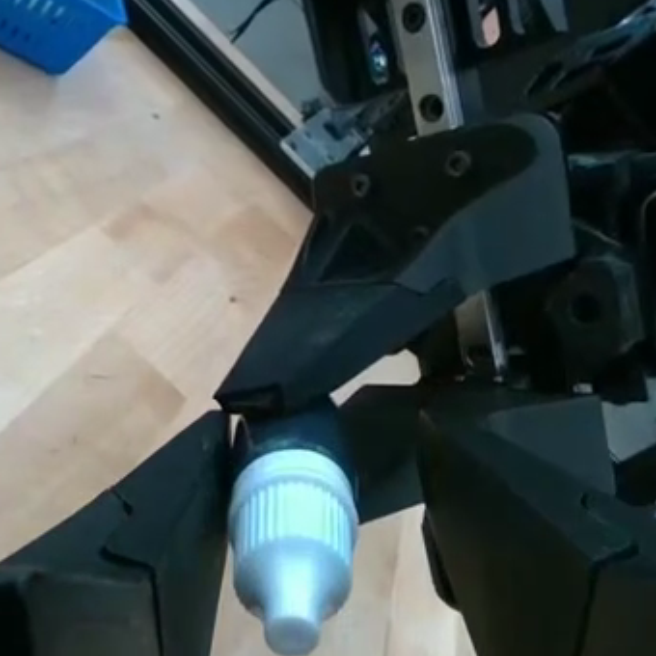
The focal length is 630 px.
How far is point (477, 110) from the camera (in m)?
0.15
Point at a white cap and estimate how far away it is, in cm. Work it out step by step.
Pixel: (292, 498)
Opposite edges: (234, 553), (352, 553)
Apparent span = 352 - 234 = 118 px
Actual span ≈ 1.5 cm
Distance from the camera = focal length × actual span / apparent span = 630 × 1.5 / 118 = 8.0 cm
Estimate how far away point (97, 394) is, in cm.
25.6
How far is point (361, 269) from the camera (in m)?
0.12
